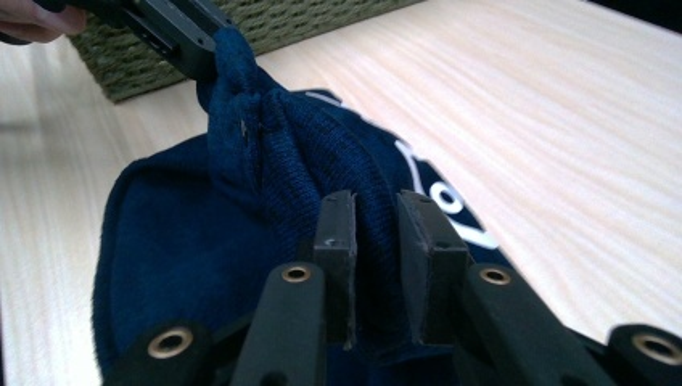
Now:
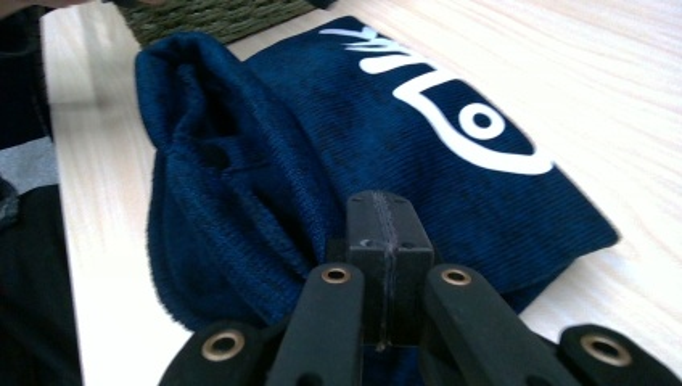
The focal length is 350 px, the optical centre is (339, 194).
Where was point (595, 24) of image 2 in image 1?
[538, 90]
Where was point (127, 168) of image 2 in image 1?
[75, 215]
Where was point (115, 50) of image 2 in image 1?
[65, 75]
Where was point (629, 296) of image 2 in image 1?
hidden
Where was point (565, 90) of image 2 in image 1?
[509, 155]
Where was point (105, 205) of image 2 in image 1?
[47, 256]
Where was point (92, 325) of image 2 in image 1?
out of view
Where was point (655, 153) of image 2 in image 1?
[582, 224]
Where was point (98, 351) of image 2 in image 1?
out of view
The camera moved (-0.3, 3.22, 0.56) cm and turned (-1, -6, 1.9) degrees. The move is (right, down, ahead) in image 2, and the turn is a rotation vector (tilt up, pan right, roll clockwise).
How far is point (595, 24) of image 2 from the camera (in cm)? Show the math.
In image 1: (538, 90)
Lens distortion: small
Corrected for the turn = (538, 90) rotated by (1, 6, -1.9) degrees = (587, 68)
Shift in y = 68 - 24 = 44 px
Pixels from centre = 68 - 194 = -126 px
Depth = (focal length * move down - pixels from centre * move ahead) / shift = (350 * 3.22 - (-126) * 0.56) / 44 = (1127 - (-70.56)) / 44 = 1197.56 / 44 = 27.2 cm
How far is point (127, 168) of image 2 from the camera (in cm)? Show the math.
In image 1: (75, 215)
Lens distortion: small
Corrected for the turn = (75, 215) rotated by (1, 6, -1.9) degrees = (129, 215)
Shift in y = 215 - 168 = 47 px
Pixels from centre = 215 - 194 = 21 px
Depth = (focal length * move down - pixels from centre * move ahead) / shift = (350 * 3.22 - 21 * 0.56) / 47 = (1127 - 11.76) / 47 = 1115.24 / 47 = 23.7 cm
